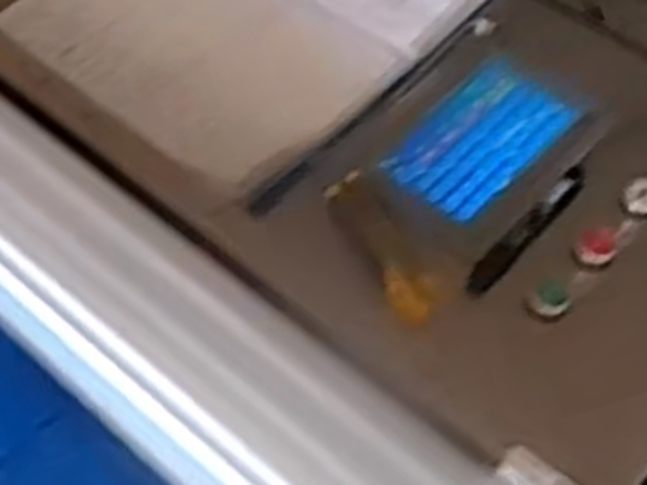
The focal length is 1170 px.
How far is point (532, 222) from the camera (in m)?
0.849
